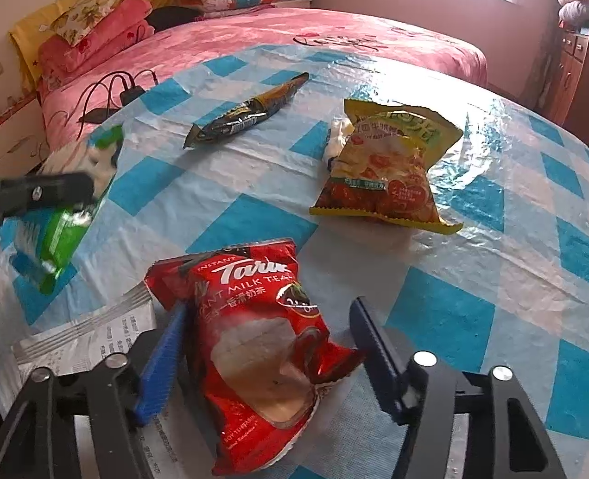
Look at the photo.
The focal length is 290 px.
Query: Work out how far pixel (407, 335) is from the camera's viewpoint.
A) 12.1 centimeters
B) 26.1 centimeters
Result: A
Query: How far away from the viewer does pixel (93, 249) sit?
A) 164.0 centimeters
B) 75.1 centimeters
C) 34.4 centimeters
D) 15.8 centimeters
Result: D
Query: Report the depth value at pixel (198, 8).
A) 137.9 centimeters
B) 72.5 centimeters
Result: A
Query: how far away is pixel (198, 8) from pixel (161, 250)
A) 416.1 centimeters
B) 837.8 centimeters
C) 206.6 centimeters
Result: C
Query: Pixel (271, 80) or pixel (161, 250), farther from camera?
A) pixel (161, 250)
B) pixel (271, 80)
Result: B
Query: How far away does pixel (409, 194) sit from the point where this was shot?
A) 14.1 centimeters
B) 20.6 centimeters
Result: A
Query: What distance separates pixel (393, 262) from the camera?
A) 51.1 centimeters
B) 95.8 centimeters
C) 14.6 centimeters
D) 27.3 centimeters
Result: C
